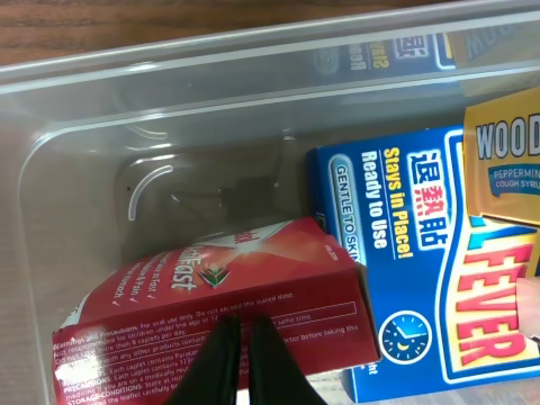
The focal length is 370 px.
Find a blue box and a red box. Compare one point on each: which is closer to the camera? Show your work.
Blue box: pixel (414, 259), depth: about 13.8 cm
Red box: pixel (210, 294), depth: about 9.1 cm
Depths: 9.1 < 13.8
Closer: red box
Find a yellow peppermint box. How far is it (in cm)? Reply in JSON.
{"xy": [533, 158], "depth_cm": 10.4}
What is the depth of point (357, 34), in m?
0.069
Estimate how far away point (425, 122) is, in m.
0.161
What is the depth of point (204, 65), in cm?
7.0
